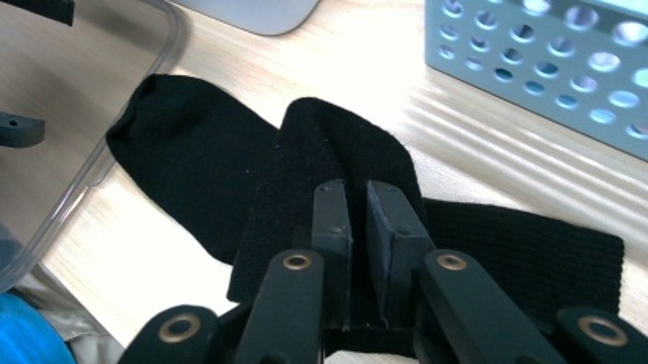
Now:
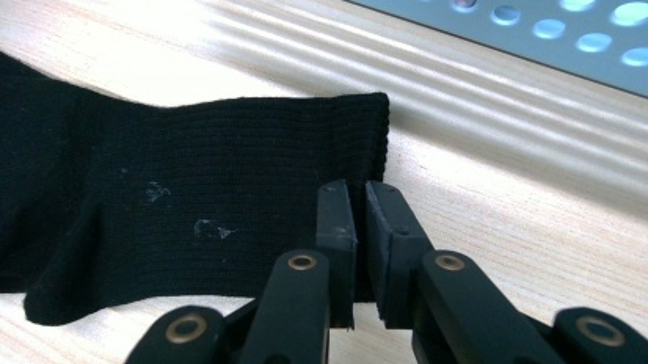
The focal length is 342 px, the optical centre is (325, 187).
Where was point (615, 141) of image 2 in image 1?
out of view
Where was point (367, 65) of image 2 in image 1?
[594, 192]
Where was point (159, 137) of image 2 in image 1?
hidden
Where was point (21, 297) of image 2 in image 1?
hidden
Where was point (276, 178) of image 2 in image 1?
[505, 278]
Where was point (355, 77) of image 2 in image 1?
[580, 201]
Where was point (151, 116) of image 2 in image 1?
hidden
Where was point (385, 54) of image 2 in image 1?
[612, 185]
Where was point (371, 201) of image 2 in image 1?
on the gripper
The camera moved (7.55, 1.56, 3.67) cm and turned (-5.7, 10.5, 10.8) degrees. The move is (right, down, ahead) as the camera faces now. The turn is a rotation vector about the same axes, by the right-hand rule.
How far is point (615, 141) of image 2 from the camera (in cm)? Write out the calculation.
In image 1: out of view, so can't triangulate
Depth ≈ 13.1 cm
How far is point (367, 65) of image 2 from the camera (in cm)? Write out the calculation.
In image 1: (594, 192)
Lens distortion: small
Corrected for the turn = (594, 192) rotated by (5.7, -10.5, -10.8) degrees = (500, 119)
Disparity in x = 500 − 367 = 133 px
Pixels from centre = 500 − 325 = 175 px
Depth = (focal length × move right − pixels from centre × move ahead) / disparity = (342 × 7.55 − 175 × 3.67) / 133 = (2582.1 − 642.25) / 133 = 1939.85 / 133 = 14.6 cm
